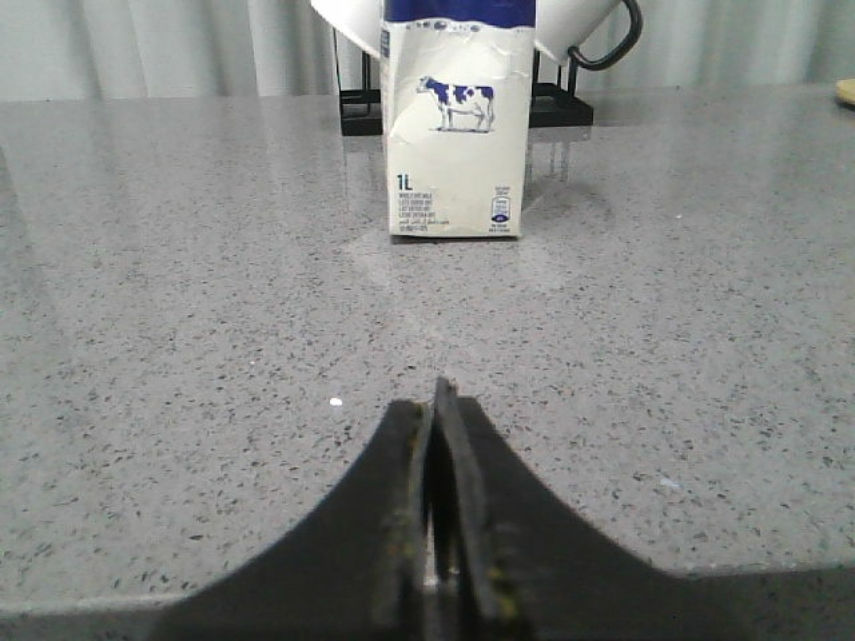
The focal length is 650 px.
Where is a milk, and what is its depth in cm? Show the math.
Position in the image: (456, 56)
Opposite edges: (384, 118), (527, 118)
Size in the image = 527 - 384 = 143 px
Physical size ≈ 7.1 cm
Depth = focal length · physical size / size in the image = 650 · 7.1 / 143 = 32.3 cm
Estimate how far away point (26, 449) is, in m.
0.216
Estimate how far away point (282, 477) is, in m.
0.203
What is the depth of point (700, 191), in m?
0.434
